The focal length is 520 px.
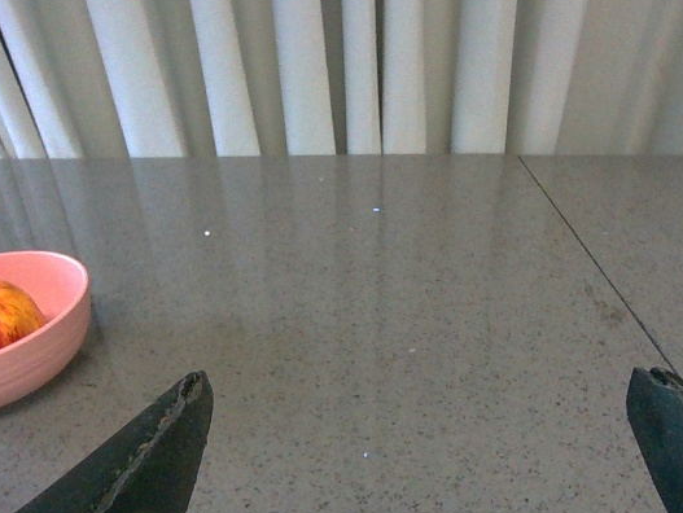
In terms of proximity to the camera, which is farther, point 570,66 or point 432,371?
point 570,66

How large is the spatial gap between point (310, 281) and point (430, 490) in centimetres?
21.3

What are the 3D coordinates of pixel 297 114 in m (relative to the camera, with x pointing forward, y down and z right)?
(0.689, -0.188, -0.058)

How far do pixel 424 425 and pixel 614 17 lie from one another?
0.600 meters

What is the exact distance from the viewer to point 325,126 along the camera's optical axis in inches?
27.50

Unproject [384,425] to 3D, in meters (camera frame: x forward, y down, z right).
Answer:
(0.288, 0.095, 0.024)

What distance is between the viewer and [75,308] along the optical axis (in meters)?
0.315

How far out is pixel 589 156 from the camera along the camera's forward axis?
0.690 meters

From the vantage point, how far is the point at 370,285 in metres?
0.420

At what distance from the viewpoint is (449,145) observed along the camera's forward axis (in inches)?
28.78

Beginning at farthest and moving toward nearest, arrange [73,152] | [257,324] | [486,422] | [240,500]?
[73,152] > [257,324] > [486,422] > [240,500]

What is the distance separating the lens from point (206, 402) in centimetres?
10.0

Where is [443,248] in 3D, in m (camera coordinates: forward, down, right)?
(0.473, -0.008, 0.094)

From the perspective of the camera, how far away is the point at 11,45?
2.150 ft

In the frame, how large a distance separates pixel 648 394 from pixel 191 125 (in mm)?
721

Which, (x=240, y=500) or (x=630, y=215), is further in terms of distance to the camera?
(x=630, y=215)

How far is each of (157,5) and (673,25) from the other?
64.8 centimetres

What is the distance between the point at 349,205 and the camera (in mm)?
564

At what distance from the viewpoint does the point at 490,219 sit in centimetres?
52.5

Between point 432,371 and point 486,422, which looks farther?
point 432,371

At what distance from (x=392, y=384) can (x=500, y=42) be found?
0.492 metres

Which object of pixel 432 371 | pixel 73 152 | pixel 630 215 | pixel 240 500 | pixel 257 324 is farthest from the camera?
pixel 73 152

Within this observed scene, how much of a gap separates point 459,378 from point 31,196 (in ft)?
1.790
